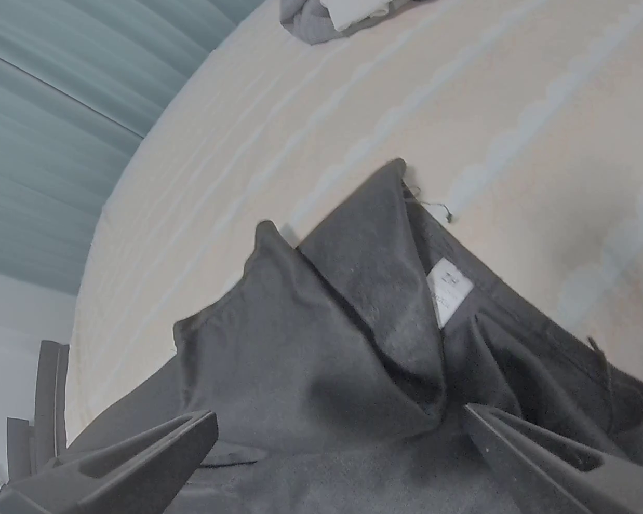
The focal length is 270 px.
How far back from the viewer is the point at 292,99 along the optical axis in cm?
27.3

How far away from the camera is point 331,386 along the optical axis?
129 mm

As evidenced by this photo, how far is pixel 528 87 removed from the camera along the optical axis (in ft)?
0.40

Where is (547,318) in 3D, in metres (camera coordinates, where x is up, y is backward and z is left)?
(-0.024, -0.087, -0.092)

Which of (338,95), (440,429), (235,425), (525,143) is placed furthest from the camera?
(338,95)

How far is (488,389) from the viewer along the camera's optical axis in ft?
0.29

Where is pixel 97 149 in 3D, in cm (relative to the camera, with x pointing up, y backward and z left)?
(63.3, -122.3, 127.9)

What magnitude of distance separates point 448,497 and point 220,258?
0.24m

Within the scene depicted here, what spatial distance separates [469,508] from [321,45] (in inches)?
17.10

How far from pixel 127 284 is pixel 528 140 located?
552mm

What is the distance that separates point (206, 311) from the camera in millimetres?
218

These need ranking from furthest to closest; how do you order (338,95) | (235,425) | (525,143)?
(338,95)
(235,425)
(525,143)

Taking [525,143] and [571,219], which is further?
[525,143]

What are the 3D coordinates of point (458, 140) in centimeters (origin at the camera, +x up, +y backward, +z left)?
(6.9, -14.1, -8.0)

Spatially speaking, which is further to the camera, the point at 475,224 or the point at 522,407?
the point at 475,224

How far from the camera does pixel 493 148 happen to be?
12.7cm

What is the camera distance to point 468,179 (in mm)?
131

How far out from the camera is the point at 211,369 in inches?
7.48

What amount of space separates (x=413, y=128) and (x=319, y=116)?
0.332ft

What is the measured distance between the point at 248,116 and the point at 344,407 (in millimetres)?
354

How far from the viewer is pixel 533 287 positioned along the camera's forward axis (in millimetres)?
96

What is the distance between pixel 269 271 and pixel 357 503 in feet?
0.49

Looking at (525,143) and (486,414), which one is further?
(525,143)
